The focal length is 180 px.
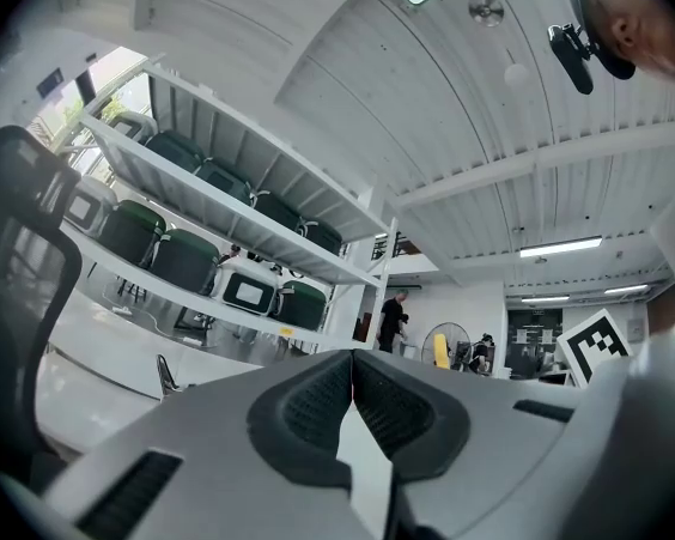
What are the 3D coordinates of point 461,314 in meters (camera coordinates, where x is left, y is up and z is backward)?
(-3.025, -1.126, -3.847)

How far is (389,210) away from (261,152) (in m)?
1.85

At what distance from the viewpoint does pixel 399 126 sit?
1.44 m

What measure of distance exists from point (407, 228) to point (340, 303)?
1.71m

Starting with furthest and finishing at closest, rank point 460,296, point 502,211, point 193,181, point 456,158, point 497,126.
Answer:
point 460,296 → point 502,211 → point 456,158 → point 497,126 → point 193,181

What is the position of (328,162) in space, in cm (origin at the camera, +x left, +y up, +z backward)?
(11.4, 119.5, -183.0)

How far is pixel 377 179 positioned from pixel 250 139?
1.65m

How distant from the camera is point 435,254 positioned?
10.184 feet

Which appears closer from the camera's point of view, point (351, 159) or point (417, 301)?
point (351, 159)

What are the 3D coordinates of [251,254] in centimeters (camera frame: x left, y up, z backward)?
(67.6, 11.9, -137.1)

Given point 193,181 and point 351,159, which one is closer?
point 193,181

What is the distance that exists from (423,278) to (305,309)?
14.984 ft

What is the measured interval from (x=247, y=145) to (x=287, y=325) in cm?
106.8

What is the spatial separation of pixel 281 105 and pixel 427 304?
5163mm

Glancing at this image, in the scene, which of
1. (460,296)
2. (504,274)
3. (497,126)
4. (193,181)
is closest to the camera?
(193,181)

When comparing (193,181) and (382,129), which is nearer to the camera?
(193,181)

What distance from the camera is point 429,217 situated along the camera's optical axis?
2.57 metres

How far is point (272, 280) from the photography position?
96.6 cm

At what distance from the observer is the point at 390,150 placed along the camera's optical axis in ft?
5.70

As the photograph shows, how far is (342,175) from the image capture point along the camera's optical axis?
1966 millimetres

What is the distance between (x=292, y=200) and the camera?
136.3cm

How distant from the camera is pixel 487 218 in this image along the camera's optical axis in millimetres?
2101

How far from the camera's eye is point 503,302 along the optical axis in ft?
10.48
